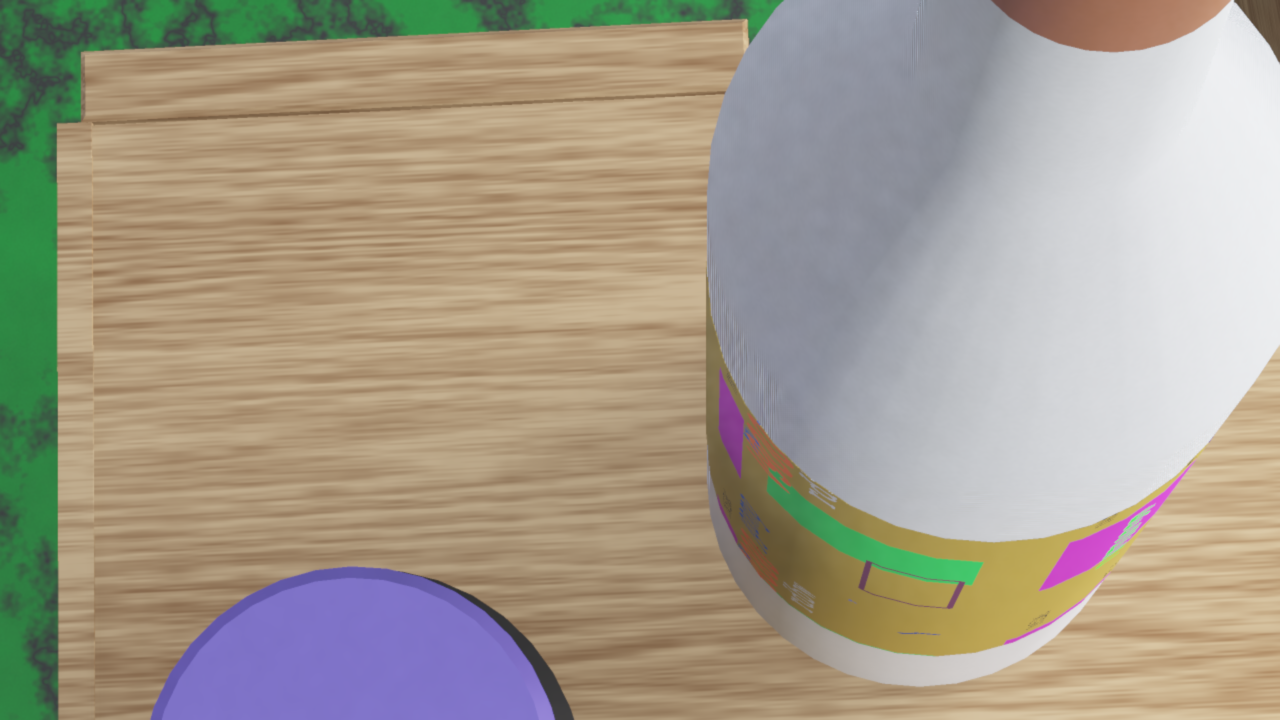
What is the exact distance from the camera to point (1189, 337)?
1.216ft

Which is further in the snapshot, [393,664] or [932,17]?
[393,664]

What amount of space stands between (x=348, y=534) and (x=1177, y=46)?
0.300 meters

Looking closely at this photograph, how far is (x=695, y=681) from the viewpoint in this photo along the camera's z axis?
1.864ft

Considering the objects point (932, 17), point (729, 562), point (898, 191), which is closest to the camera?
point (932, 17)

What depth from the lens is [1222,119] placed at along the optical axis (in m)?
0.352

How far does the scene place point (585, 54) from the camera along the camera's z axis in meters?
0.596

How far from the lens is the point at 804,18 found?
385mm

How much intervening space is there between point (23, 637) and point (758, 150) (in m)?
0.769

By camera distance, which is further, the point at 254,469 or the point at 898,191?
the point at 254,469

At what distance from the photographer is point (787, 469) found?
43.1 cm

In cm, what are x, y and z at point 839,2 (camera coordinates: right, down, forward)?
(2.4, -4.3, 37.6)

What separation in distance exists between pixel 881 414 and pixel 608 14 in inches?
30.94

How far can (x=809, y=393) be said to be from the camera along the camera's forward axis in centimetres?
38.7

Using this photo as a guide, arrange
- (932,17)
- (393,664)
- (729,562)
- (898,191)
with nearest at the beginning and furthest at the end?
(932,17)
(898,191)
(393,664)
(729,562)

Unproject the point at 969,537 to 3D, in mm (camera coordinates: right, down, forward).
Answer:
(44, 24, 419)

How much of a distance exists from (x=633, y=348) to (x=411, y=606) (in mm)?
139

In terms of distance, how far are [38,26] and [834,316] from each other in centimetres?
82.9

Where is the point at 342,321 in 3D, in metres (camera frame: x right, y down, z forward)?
(-0.055, -0.007, 0.585)

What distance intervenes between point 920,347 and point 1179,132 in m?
0.045

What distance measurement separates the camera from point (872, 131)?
1.161 feet

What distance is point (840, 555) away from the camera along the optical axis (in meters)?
0.460
